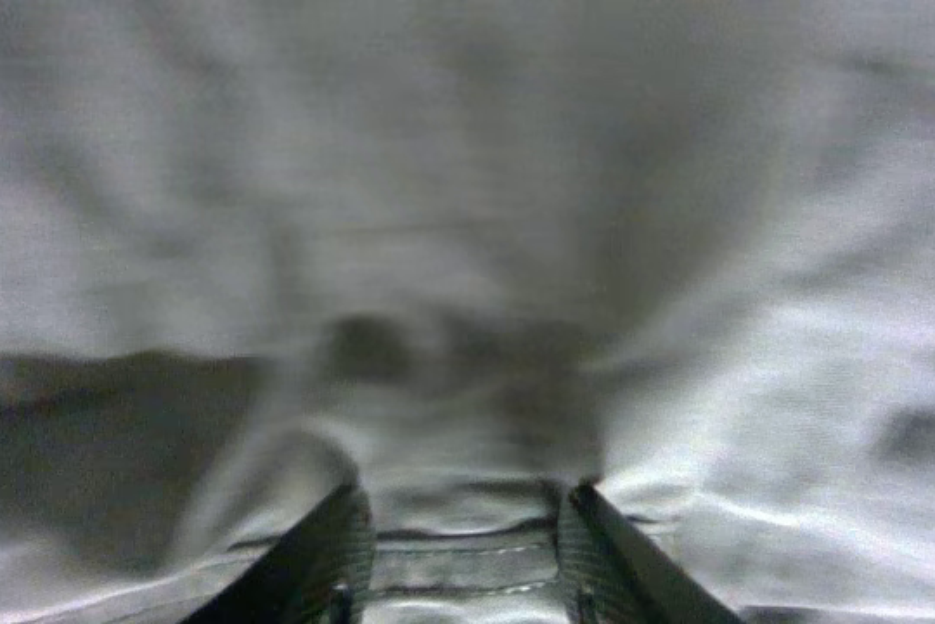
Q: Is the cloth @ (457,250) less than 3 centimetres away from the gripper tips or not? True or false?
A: false
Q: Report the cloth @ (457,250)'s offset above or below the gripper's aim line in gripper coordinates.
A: 4.3 centimetres up
